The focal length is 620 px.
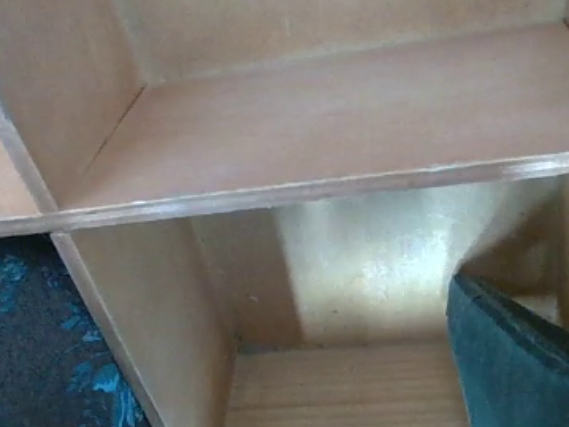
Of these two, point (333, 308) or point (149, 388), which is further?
point (333, 308)

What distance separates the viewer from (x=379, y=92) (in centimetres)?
10.1

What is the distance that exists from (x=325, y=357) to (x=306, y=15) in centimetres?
9.4

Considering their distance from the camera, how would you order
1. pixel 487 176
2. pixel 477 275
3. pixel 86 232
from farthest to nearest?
pixel 477 275
pixel 86 232
pixel 487 176

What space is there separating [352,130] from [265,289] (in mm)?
76

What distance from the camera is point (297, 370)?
0.550ft

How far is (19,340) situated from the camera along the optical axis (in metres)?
0.099

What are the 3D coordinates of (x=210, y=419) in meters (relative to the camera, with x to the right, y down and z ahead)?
(-0.018, 0.050, 0.150)

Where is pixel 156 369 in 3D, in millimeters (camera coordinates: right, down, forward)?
(-26, 31, 123)

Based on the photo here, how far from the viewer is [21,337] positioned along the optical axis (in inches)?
3.93

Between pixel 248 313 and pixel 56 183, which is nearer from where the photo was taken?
pixel 56 183

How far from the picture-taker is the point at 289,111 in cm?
10.3

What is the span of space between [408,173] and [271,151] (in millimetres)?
22

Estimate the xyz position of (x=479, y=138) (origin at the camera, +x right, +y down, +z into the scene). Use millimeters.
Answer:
(27, -10, 84)

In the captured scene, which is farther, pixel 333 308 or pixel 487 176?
pixel 333 308

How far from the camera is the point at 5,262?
0.347ft

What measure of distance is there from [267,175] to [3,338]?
5.0cm

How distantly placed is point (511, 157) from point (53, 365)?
7.9 centimetres

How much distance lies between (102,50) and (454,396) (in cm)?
11.3

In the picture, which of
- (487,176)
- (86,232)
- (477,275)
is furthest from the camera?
(477,275)

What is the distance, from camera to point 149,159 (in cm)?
10.0

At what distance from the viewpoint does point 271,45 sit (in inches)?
4.68

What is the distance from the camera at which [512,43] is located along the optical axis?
0.105m
